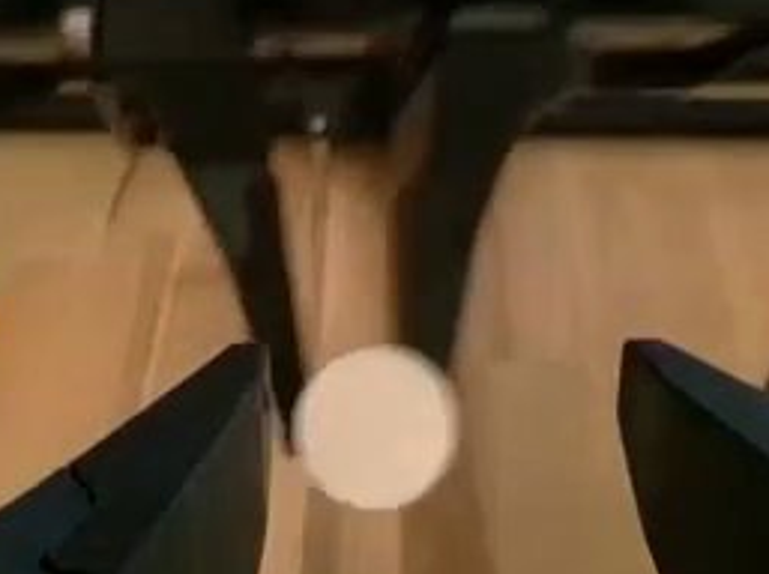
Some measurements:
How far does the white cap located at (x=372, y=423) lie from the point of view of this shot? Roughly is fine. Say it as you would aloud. fifteen centimetres
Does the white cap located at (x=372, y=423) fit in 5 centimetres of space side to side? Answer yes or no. yes
